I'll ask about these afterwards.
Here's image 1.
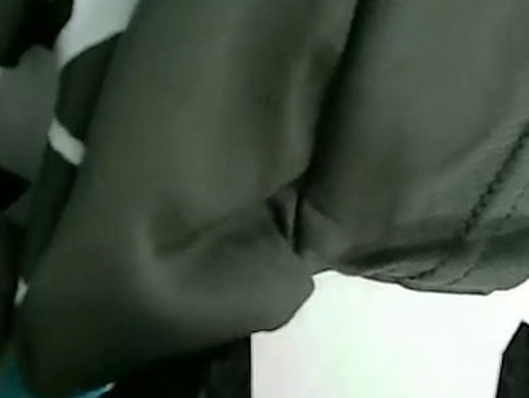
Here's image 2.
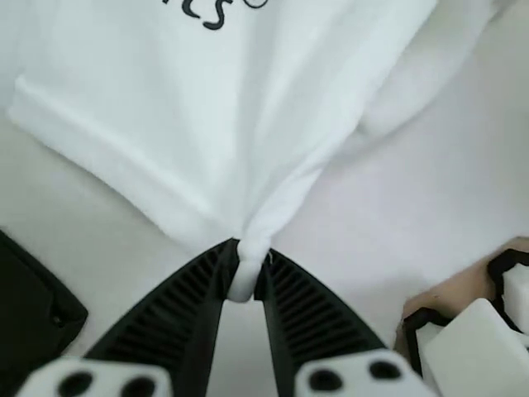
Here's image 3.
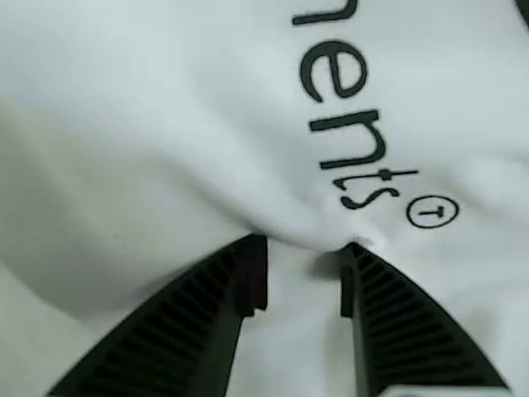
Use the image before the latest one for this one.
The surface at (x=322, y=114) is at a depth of 5.4 inches.
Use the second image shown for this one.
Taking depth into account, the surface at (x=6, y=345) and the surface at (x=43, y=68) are 6.2 inches apart.
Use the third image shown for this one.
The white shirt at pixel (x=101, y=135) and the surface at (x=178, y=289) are 1.4 inches apart.
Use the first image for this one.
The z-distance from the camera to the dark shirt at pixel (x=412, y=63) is 4.3 inches.
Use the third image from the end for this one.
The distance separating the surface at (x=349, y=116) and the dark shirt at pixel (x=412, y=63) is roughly 0.5 inches.
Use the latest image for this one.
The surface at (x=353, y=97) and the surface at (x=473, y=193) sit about 1.6 inches from each other.
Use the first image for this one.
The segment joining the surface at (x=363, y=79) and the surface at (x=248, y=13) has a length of 0.9 inches.
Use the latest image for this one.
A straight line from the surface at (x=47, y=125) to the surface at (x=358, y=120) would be 2.5 inches long.
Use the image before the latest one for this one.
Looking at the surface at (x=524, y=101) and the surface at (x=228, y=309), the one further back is the surface at (x=228, y=309).
